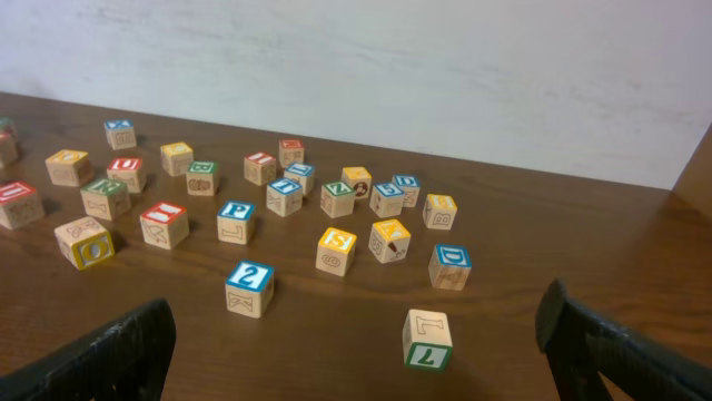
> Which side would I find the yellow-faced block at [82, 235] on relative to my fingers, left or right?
Going by the photo, left.
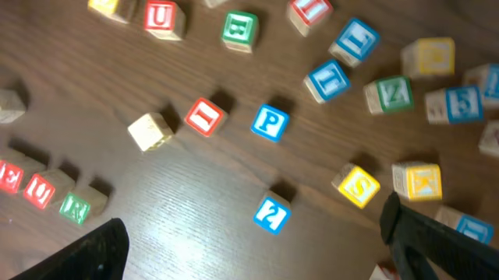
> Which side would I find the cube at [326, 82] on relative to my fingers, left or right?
Going by the photo, right.
